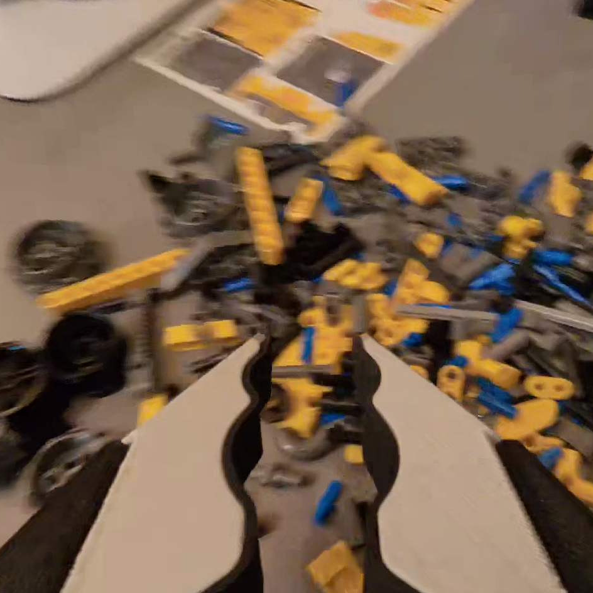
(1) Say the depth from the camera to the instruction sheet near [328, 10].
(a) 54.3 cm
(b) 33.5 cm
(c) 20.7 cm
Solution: b
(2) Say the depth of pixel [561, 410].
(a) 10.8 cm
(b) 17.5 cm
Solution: b
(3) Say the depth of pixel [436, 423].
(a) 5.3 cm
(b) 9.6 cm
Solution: b
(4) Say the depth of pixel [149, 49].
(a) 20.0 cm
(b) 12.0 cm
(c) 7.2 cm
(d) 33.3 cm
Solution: d
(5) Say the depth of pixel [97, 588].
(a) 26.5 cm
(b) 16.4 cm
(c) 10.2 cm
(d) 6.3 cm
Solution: d
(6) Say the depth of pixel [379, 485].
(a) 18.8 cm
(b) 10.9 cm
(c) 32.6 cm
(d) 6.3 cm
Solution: b
